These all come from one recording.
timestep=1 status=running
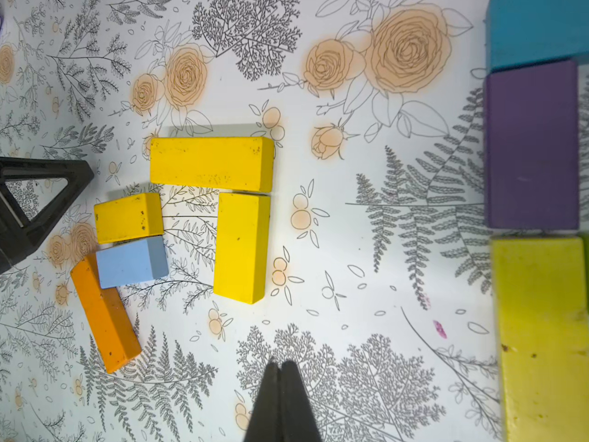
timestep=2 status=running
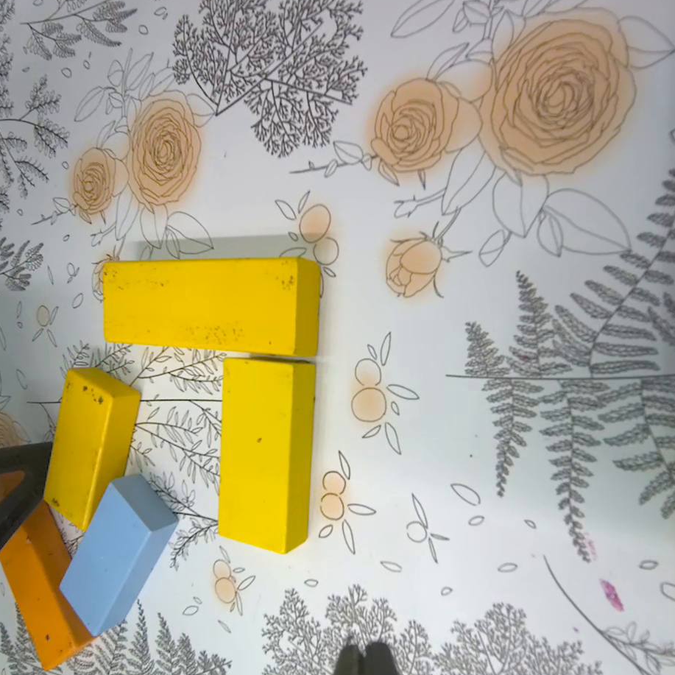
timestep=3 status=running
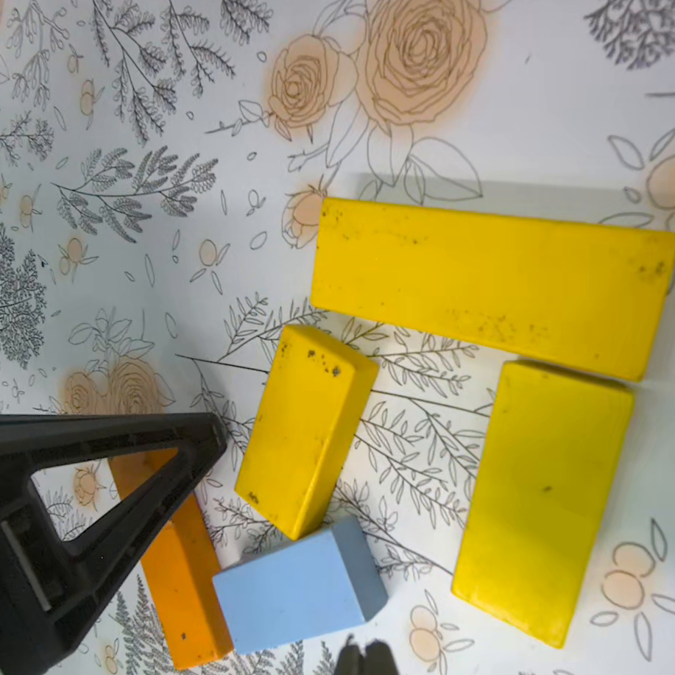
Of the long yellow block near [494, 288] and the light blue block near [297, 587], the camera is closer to the long yellow block.
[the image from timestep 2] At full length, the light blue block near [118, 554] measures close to 6.2 cm.
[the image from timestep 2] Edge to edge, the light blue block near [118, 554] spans 3.2 cm.
